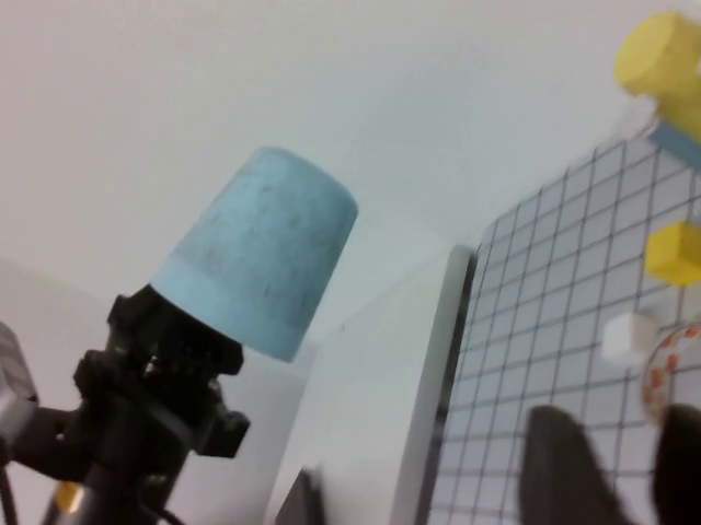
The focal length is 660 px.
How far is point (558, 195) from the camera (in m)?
0.660
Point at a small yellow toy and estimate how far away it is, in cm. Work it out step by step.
Pixel: (673, 252)
Opposite edges: (673, 223), (673, 283)
Span in the image = 283 - 223 = 60 px
Physical span: about 4.2 cm
Depth = focal length * physical span / span in the image = 660 * 4.2 / 60 = 46.2 cm
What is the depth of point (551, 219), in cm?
65.4
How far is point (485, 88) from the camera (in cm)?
60.8
